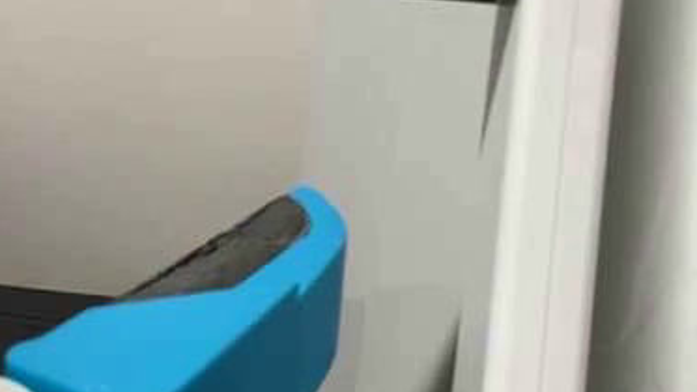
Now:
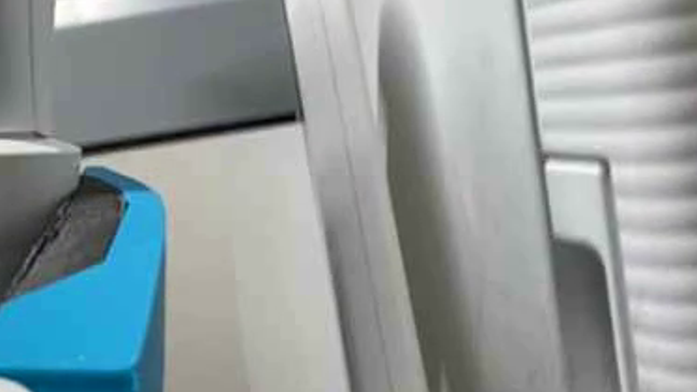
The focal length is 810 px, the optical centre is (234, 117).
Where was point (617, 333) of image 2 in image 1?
out of view
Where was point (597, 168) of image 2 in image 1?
out of view
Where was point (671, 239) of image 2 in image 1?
out of view
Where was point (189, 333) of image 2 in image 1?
[232, 168]
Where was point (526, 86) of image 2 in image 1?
out of view
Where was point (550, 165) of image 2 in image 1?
out of view
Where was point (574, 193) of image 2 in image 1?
out of view
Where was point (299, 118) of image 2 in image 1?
out of view
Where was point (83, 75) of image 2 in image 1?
out of view
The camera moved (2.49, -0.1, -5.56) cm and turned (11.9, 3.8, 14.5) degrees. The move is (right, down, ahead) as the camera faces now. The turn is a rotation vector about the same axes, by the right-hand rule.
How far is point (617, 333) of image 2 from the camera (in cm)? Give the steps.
Same point in image 1: out of view, so can't triangulate
Depth ≈ 18.7 cm
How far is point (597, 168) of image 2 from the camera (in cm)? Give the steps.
Same point in image 1: out of view, so can't triangulate
Depth ≈ 18.5 cm
